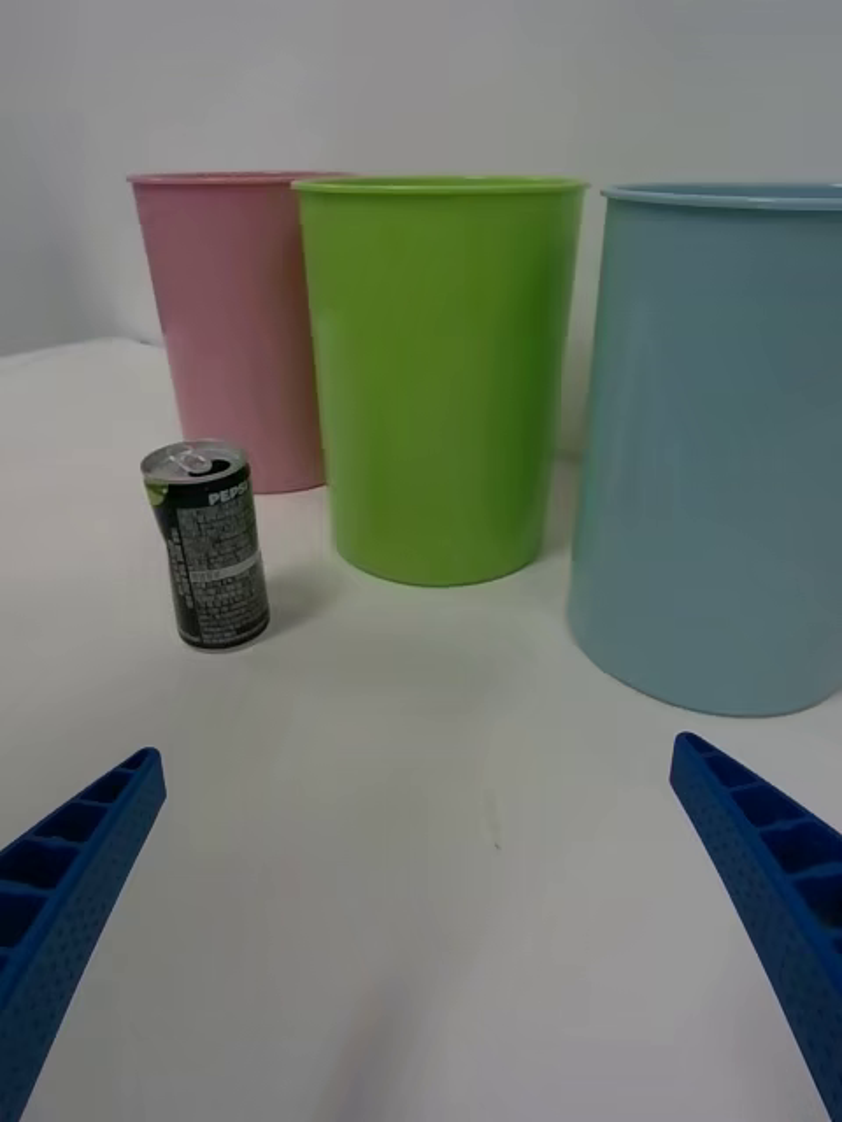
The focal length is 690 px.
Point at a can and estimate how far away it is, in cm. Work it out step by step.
Position in the image: (207, 544)
Opposite edges: (188, 440), (236, 646)
Span in pixels = sqrt((236 - 188)^2 + (646 - 440)^2) = 212 px
Physical span ≈ 11.3 cm
Depth = focal length * physical span / span in pixels = 690 * 11.3 / 212 = 36.8 cm
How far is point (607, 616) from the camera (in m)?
0.349
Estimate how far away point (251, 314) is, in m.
0.477
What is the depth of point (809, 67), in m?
0.399
